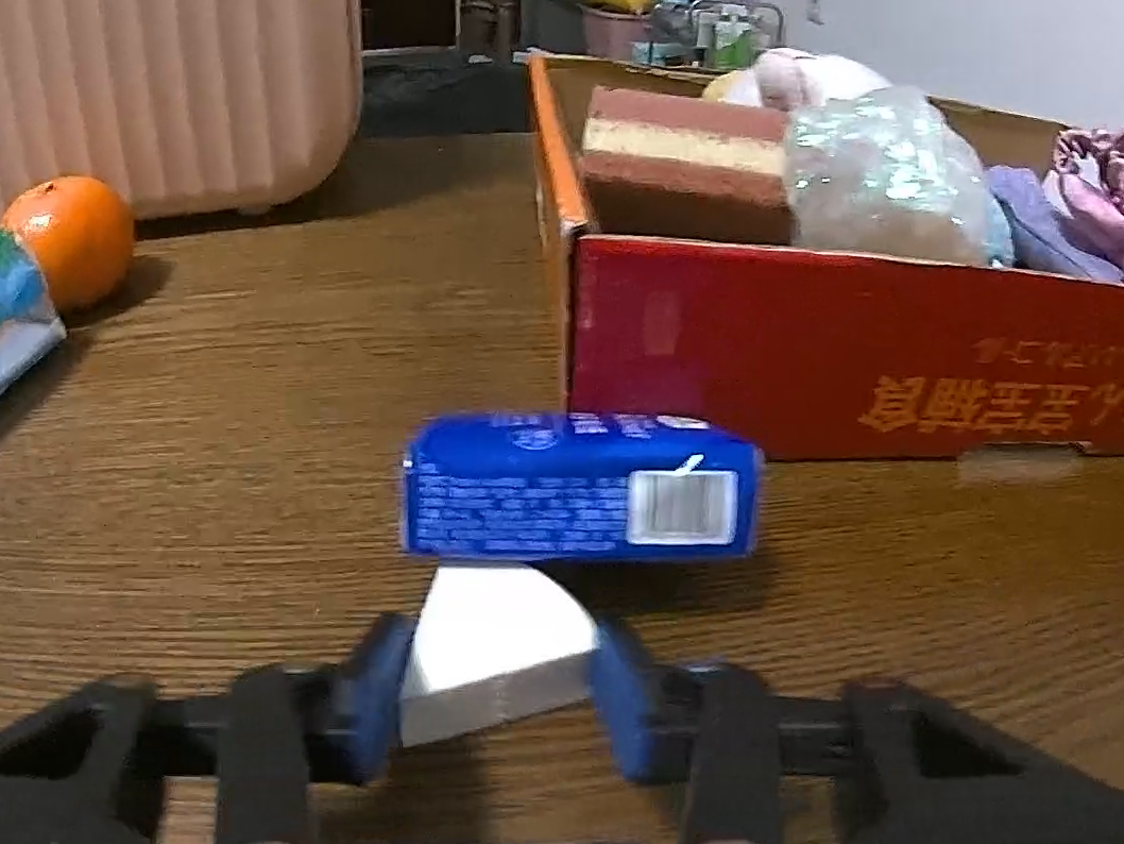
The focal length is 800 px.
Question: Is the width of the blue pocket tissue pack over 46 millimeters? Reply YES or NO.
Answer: NO

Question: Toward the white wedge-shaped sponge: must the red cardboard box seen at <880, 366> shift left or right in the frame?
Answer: Left

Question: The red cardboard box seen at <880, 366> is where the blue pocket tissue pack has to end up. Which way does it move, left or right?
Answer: Right

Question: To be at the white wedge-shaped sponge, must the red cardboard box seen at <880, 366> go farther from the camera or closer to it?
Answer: Closer

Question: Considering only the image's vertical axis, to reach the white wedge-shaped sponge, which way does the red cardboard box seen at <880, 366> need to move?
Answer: Down

